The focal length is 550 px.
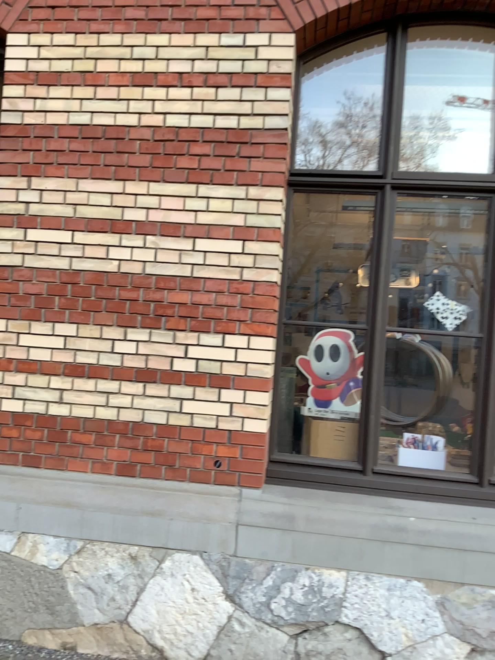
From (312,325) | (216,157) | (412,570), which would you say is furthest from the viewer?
(312,325)

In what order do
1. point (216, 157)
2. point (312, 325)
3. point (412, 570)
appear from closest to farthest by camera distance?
point (412, 570)
point (216, 157)
point (312, 325)

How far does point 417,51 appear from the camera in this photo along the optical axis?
146 inches

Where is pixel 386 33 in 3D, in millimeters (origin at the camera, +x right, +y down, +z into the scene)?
(761, -1571, 2967)

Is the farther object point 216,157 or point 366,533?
point 216,157

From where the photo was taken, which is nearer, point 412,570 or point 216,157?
point 412,570

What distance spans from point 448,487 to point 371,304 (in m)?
1.04

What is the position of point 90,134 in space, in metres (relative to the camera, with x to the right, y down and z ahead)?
(-0.83, -1.01, 2.91)

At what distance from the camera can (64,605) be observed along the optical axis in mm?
2775

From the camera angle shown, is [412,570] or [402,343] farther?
[402,343]

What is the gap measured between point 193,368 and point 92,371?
540mm

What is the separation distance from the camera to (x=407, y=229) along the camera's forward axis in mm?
4637

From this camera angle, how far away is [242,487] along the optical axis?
2.78m

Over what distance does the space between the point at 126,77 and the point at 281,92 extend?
82 cm

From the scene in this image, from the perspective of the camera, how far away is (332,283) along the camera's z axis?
3.03m

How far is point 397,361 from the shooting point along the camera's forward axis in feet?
9.85

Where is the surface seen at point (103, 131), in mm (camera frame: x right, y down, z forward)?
(-761, -1015, 2900)

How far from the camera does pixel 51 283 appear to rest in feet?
9.59

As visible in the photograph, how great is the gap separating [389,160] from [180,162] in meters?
1.15

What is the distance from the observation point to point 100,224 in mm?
2889

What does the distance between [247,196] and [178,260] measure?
49cm

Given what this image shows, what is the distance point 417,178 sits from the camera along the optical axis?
2.93m

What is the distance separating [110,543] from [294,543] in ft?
3.01
